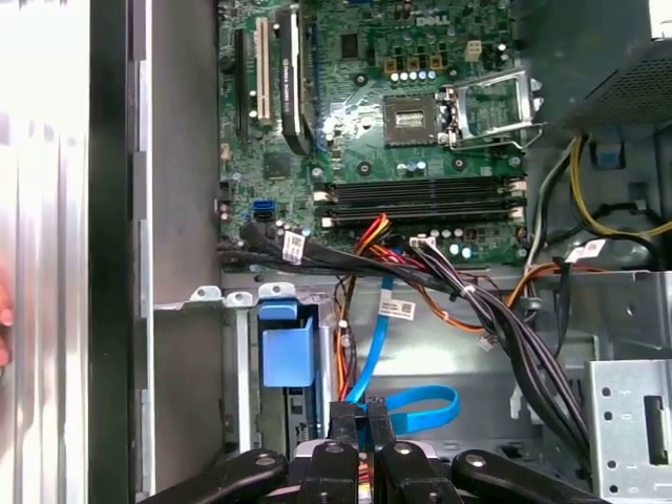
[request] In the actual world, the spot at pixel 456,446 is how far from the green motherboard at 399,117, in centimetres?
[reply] 26.9 centimetres
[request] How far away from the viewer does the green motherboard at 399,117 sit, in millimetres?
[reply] 335 millimetres
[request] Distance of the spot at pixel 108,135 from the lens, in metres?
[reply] 0.187 metres
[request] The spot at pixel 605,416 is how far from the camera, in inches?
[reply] 6.9 inches
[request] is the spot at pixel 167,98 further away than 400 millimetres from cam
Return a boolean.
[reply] False
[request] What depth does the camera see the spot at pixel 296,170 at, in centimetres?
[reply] 34.0 centimetres
